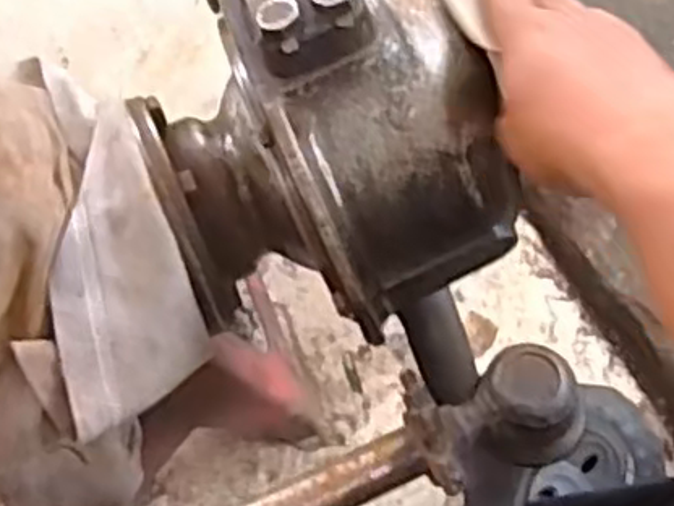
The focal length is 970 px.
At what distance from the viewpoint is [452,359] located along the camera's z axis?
53.0 cm

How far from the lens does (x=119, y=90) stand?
0.840 m

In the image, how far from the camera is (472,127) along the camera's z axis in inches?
17.06

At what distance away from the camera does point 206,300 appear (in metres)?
0.454

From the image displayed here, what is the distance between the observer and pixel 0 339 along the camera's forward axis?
433 mm

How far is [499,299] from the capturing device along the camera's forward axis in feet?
2.602

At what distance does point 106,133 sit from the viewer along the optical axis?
0.442 m

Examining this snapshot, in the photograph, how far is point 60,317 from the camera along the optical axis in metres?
0.429

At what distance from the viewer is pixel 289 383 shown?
728 millimetres
